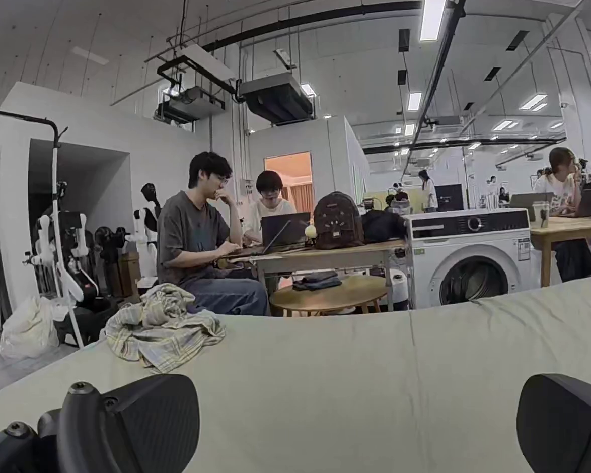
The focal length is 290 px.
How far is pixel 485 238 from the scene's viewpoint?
1.076m

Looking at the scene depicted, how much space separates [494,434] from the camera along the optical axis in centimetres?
26.0

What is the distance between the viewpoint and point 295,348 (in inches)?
27.27

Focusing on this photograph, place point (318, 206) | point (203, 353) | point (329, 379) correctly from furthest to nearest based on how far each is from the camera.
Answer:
1. point (318, 206)
2. point (203, 353)
3. point (329, 379)

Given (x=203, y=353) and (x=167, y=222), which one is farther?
(x=167, y=222)

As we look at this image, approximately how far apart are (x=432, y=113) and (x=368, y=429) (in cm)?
895.6

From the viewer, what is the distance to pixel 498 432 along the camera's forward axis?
0.854ft

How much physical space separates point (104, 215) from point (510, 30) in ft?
31.543

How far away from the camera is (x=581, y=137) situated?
3611mm

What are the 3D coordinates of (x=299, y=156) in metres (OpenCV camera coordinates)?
(0.063, -1.831, 6.478)

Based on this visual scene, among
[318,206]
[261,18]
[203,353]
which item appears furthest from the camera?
[261,18]

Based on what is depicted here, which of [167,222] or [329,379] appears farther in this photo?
[167,222]

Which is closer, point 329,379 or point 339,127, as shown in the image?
point 329,379

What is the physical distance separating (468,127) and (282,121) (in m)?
5.371

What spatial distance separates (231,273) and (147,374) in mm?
1152

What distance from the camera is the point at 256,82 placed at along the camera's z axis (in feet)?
16.205

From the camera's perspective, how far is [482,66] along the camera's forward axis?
5996mm

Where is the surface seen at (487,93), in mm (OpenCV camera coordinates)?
(5516, -4392, 6524)

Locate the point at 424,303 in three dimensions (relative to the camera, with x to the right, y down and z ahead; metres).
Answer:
(0.583, 0.314, 1.201)

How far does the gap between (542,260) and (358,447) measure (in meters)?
1.329

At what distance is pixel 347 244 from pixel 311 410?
0.979m

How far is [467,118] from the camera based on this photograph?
693.3cm

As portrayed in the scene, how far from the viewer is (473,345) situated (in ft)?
1.686
